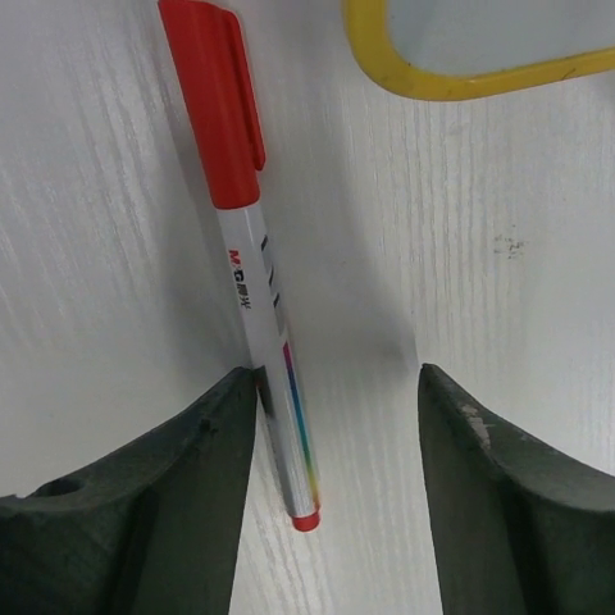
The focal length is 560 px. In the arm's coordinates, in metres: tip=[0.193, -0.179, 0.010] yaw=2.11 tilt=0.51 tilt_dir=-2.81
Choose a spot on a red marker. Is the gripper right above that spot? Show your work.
Red marker: pixel (203, 28)
Going straight down, the gripper lands at: (333, 371)
Error right in the image ~ -0.026 m
Error up in the image ~ 0.083 m
Image right, in the arm's axes = (cos(yaw), sin(yaw)) = (cos(2.11), sin(2.11)) = (-0.513, 0.858)
Image up, in the arm's axes = (-sin(yaw), cos(yaw)) = (-0.858, -0.513)
Move = error right * image right + error up * image up = -0.026 * (-0.513, 0.858) + 0.083 * (-0.858, -0.513) = (-0.058, -0.065) m
Goal = tip + move = (0.193, -0.179) + (-0.058, -0.065) = (0.135, -0.244) m
Length of the move = sqrt((-0.058)**2 + (-0.065)**2) = 0.087 m
Lined up (within 0.02 m)? 0.087 >= 0.02, so no
